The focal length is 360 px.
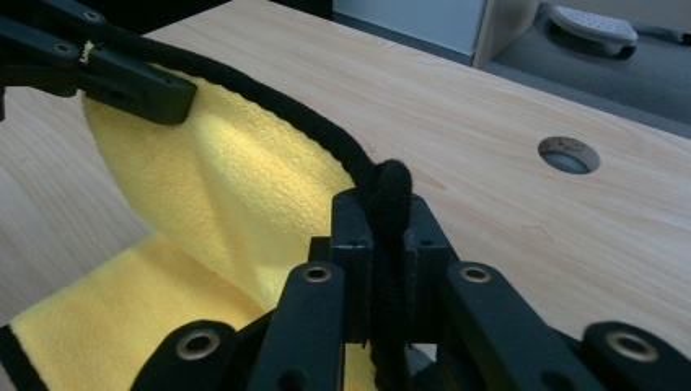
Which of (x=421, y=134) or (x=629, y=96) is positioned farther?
(x=629, y=96)

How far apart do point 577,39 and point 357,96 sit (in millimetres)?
1755

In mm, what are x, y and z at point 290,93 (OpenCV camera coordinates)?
(-59, -111, 388)

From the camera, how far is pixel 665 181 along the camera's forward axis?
0.924 ft

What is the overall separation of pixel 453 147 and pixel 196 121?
0.762 ft

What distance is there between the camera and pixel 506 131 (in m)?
0.33

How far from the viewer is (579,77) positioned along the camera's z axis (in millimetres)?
1426

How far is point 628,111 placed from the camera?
1265 millimetres

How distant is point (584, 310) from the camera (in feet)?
0.71

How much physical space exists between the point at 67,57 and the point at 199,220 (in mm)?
84

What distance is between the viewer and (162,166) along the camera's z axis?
0.553ft

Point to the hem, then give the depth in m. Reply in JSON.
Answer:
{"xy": [390, 202], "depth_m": 0.082}

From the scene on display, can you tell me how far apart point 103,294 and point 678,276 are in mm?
375

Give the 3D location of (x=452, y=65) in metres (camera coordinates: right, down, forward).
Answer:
(0.126, -0.152, 0.415)

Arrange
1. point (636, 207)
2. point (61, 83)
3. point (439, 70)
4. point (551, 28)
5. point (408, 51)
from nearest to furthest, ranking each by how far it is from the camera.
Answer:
1. point (61, 83)
2. point (636, 207)
3. point (439, 70)
4. point (408, 51)
5. point (551, 28)

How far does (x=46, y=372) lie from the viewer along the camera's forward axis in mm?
201

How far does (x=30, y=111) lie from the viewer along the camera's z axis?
38.5 centimetres
